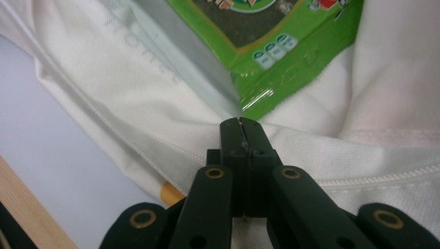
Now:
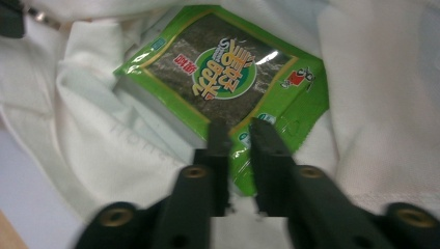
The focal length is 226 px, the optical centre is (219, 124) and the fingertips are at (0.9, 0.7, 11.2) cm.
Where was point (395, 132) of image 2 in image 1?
[427, 71]
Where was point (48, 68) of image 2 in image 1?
out of view
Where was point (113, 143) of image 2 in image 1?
[108, 39]
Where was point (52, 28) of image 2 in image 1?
out of view
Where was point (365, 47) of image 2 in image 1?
out of view
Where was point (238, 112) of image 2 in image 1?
[255, 28]
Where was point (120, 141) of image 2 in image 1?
[117, 39]
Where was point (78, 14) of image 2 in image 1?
out of view
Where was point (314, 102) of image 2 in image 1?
[339, 34]
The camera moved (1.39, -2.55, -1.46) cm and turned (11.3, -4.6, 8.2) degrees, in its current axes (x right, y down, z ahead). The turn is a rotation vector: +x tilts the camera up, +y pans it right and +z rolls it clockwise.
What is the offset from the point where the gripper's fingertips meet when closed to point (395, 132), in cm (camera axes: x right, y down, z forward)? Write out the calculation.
In image 1: (427, 71)
Lens distortion: small
Corrected for the turn = (427, 71) rotated by (-11.3, 4.6, -8.2) degrees = (446, 83)
Disparity in x = 446 - 395 = 51 px
Pixels from centre = 446 - 219 = 227 px
Depth = (focal length * move right - pixels from centre * move ahead) / disparity = (226 * 1.39 - 227 * (-1.46)) / 51 = (314.14 - (-331.42)) / 51 = 645.56 / 51 = 12.7 cm
Right of the camera = (x - centre x) * depth / focal length = (395 - 219) * 12.7 / 226 = 9.9 cm
Down from the camera = (y - centre y) * depth / focal length = (132 - 124) * 12.7 / 226 = 0.4 cm
From the fingertips = (right, down, depth) - fingertips = (9.9, 0.4, 12.7) - (0.9, 0.7, 11.2) = (9.0, -0.3, 1.5) cm
Would closing now pinch that exact spot? no
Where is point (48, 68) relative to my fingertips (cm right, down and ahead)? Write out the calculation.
In image 1: out of view, so can't triangulate
Depth by eye ≈ 17.5 cm
Right of the camera ≈ -13.4 cm
Down from the camera ≈ -4.3 cm
From the fingertips = (right, down, depth) - fingertips = (-13.4, -4.3, 17.5) - (0.9, 0.7, 11.2) = (-14.3, -5.0, 6.3) cm
Would closing now pinch that exact spot? no
